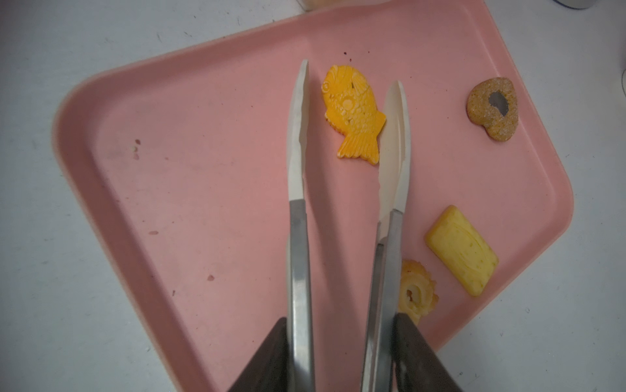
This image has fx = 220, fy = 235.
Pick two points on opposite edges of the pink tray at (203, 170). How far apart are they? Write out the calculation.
Actual span: about 32.6 cm
Edge pixels: (121, 283), (526, 90)
Span in the image = sqrt((526 - 121)^2 + (283 - 90)^2) = 449 px
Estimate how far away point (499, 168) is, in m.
0.194
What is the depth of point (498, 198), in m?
0.188
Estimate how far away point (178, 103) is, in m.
0.133
